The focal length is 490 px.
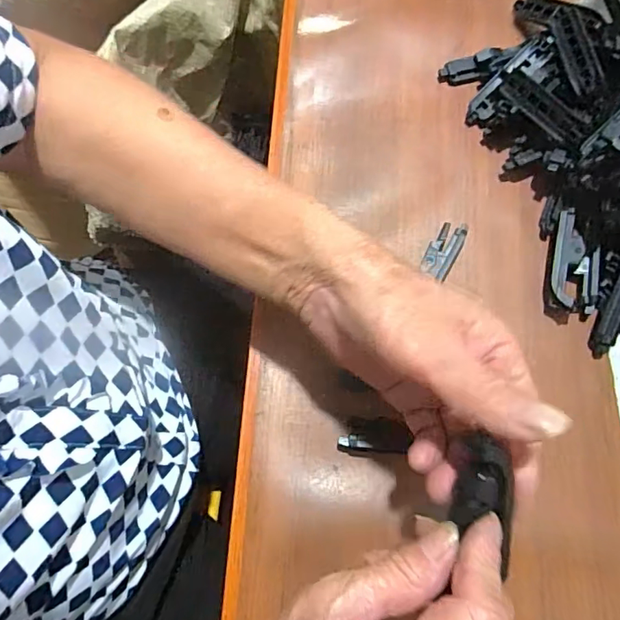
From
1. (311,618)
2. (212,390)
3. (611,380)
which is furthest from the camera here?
(212,390)

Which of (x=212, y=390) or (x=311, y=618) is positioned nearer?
(x=311, y=618)

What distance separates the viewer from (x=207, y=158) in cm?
25.5

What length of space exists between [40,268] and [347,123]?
0.228 metres

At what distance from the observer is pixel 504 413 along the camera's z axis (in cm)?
18.4

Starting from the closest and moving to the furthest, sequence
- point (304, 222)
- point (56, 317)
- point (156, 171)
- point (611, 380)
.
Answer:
point (304, 222) → point (156, 171) → point (56, 317) → point (611, 380)

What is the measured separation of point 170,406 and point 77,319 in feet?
0.377

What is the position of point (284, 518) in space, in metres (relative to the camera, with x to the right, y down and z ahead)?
(-0.015, 0.124, 0.295)

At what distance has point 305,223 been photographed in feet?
0.752

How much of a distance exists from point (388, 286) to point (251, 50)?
1.817 ft

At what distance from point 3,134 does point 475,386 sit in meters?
0.265

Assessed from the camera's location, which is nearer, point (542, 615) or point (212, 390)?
point (542, 615)

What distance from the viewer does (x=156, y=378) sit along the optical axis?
38.6 centimetres

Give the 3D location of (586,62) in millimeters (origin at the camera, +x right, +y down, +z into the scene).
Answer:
(185, -166, 332)

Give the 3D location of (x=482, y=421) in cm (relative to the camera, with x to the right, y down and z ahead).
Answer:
(6.5, 4.2, 18.8)

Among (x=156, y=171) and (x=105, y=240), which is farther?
(x=105, y=240)

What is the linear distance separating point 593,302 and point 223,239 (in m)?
0.238

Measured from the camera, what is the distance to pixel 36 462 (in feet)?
0.867

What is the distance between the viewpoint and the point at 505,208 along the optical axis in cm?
35.1

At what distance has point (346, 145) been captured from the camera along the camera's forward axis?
36.0cm

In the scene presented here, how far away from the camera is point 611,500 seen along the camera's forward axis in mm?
302

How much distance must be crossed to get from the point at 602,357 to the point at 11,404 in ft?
1.150

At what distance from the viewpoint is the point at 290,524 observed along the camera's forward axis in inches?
11.55
